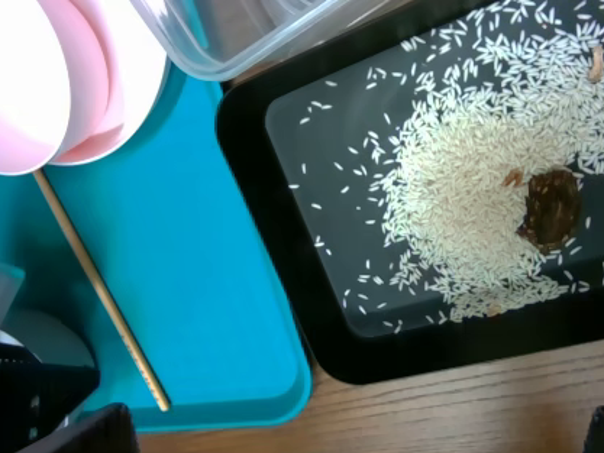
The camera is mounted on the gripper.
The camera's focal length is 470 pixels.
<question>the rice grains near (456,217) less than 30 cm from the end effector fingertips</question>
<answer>yes</answer>
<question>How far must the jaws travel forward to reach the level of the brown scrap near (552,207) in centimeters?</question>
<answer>about 16.2 cm</answer>
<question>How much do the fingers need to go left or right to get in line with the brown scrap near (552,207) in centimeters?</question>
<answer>10.0 cm to the right</answer>
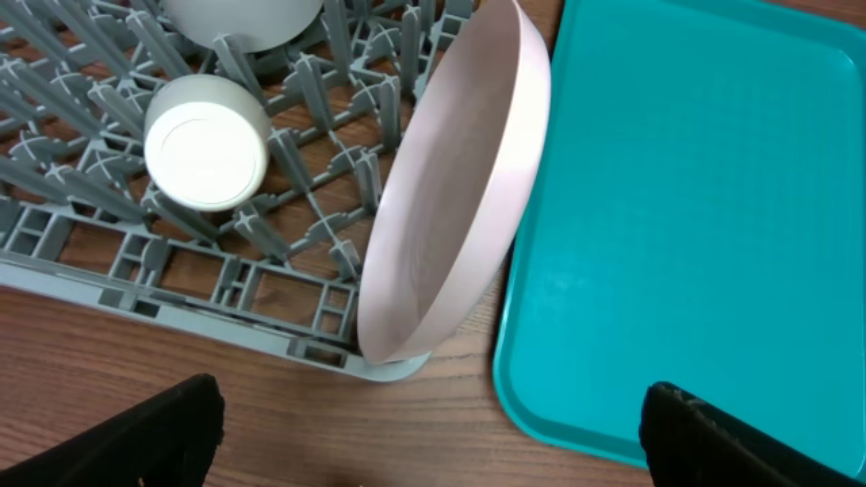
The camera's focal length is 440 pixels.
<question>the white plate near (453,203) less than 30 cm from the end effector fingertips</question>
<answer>yes</answer>
